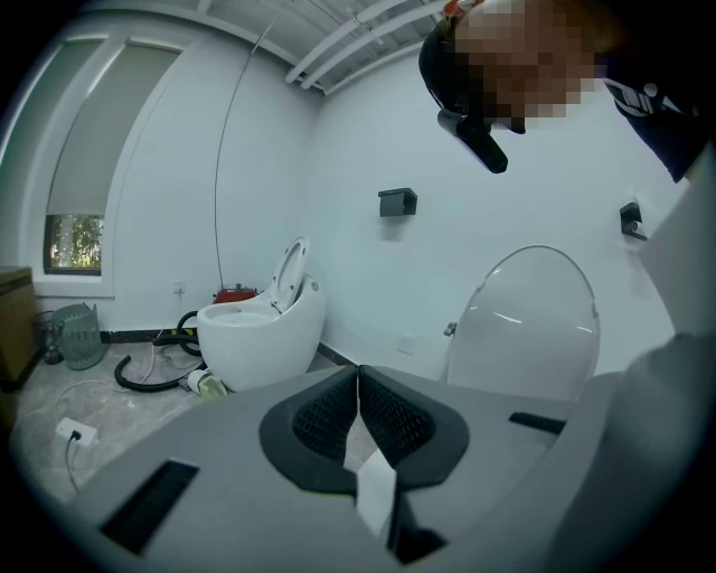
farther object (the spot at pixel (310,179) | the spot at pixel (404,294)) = spot at pixel (310,179)
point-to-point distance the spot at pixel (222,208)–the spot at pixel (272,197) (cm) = 45.5
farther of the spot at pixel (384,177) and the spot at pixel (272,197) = spot at pixel (272,197)
